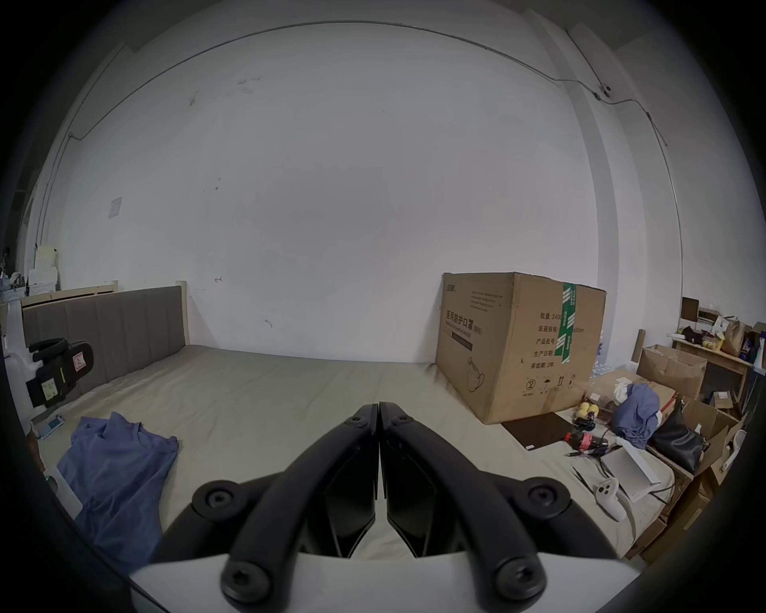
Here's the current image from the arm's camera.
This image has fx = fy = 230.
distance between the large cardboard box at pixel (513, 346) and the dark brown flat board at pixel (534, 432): 12 inches.
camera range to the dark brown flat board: 22 inches.
